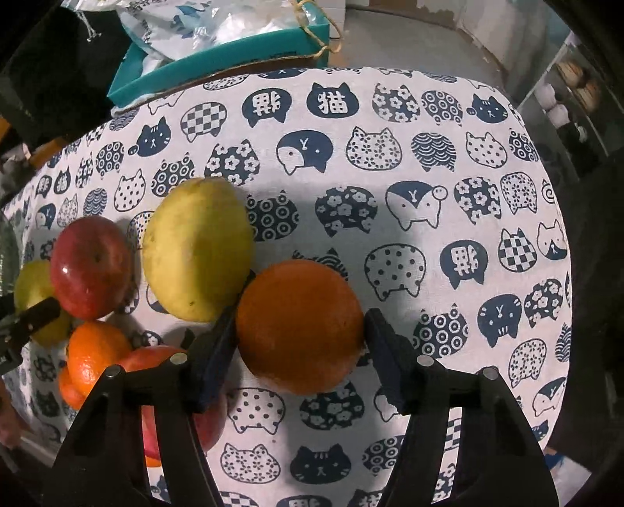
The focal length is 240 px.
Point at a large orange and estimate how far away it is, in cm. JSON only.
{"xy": [300, 326], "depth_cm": 8.7}
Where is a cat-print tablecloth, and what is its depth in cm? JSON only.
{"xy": [390, 164], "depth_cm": 15.7}
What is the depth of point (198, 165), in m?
0.163
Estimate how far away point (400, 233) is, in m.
0.150
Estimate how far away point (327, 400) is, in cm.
13.2
